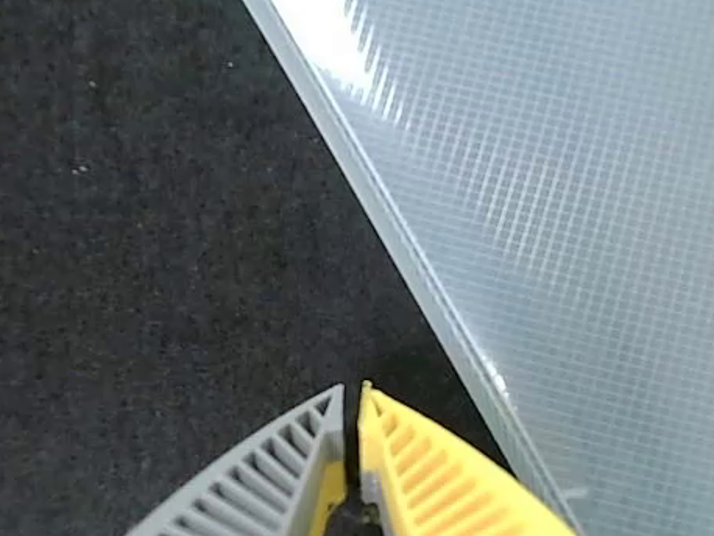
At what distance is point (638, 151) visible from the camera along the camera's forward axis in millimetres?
142

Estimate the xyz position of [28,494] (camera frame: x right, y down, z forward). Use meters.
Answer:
(-0.070, 0.048, 0.154)

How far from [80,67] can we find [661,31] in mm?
127

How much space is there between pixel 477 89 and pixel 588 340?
57mm

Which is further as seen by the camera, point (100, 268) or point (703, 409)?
point (100, 268)

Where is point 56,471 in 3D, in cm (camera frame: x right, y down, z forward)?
(-6.4, 4.4, 15.4)

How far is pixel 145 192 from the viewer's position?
0.521 feet

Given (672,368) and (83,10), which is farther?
(83,10)

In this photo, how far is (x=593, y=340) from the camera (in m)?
0.14

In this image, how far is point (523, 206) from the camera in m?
0.14

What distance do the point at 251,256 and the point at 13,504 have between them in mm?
73

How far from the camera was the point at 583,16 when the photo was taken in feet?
0.49

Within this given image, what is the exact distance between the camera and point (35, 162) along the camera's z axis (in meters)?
0.16

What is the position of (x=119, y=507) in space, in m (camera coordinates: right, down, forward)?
(-0.051, 0.051, 0.152)

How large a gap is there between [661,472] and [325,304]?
0.07 m

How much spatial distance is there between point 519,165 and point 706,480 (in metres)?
0.07

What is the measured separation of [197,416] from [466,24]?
4.00 inches

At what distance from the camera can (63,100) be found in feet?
0.53

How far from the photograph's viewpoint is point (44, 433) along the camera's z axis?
0.15 meters

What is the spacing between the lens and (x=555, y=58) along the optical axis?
0.489 ft

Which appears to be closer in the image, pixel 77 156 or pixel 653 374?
pixel 653 374
